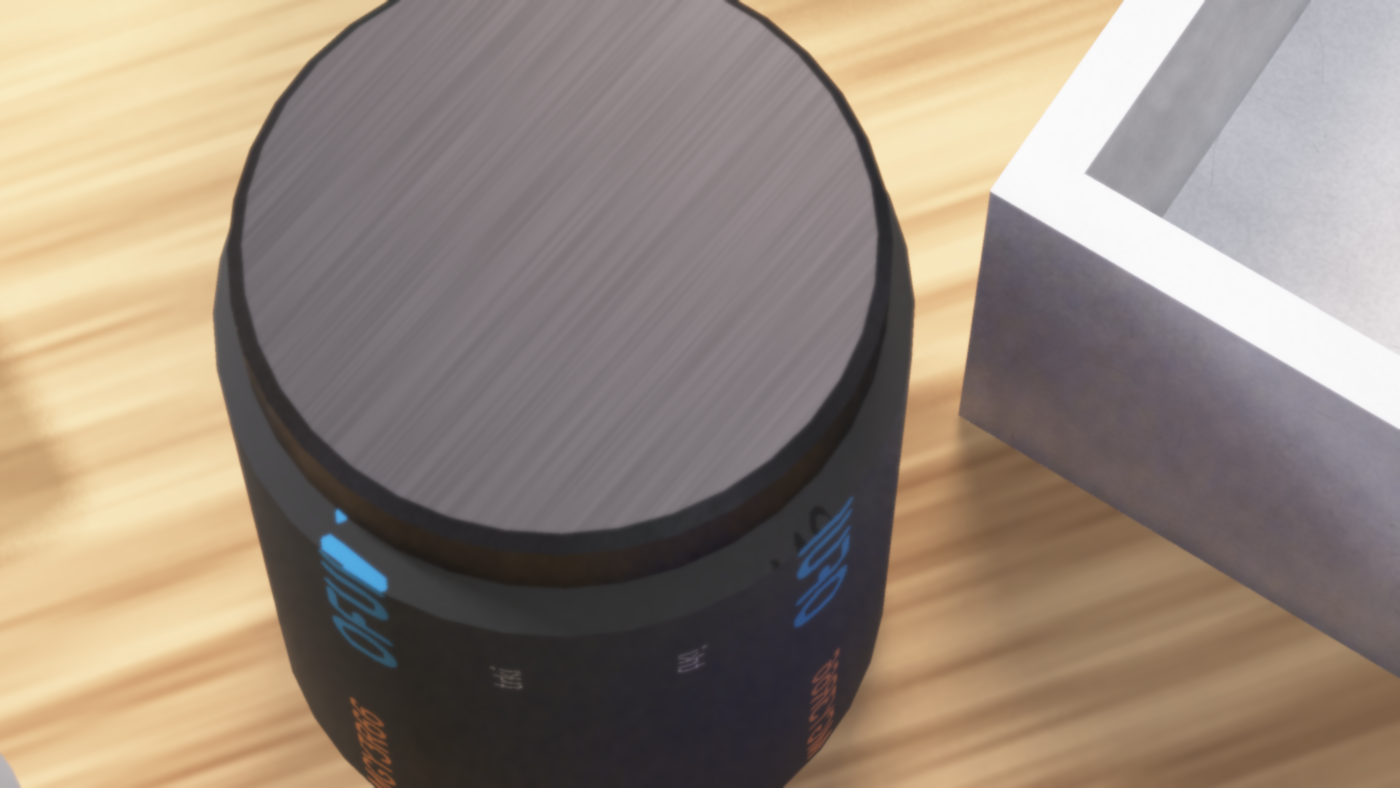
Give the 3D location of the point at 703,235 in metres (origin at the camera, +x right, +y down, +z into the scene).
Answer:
(0.000, -0.019, 0.524)

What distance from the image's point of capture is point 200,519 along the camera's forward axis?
2.080 feet

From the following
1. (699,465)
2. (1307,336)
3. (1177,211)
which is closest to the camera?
(699,465)

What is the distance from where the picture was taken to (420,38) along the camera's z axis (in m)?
0.535

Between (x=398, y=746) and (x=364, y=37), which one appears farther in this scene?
(x=398, y=746)

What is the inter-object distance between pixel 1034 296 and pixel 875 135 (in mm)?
76

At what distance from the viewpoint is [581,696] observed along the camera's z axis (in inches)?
21.42

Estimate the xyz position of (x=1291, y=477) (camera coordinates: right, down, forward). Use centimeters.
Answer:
(8.1, 1.1, 59.0)

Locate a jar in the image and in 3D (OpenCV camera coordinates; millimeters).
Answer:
(569, 392), at (-16, 0, 515)

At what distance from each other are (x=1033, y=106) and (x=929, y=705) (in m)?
0.100

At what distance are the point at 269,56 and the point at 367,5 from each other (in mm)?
17

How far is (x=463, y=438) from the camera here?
51.3 centimetres

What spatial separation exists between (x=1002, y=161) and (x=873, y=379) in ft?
0.444

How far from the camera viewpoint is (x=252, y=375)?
1.708 ft

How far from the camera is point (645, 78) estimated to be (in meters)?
0.533

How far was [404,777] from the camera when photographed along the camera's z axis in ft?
1.951

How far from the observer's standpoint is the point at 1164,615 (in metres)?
0.628

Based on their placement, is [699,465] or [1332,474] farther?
[1332,474]
